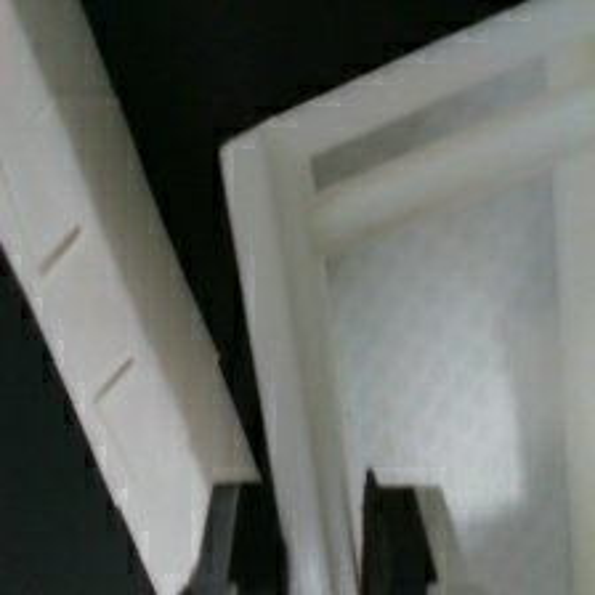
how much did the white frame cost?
Can't tell the price from a photo.
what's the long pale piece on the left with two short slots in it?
a white slotted bar or panel
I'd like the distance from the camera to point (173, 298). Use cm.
11.3 centimetres
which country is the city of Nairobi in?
Kenya
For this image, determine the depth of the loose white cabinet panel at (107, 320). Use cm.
9.5 centimetres
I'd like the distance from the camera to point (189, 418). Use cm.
10.2 centimetres
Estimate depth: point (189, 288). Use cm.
12.4 centimetres
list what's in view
white frame with a crossbar, pale slotted piece, dark gripper fingers, dark background
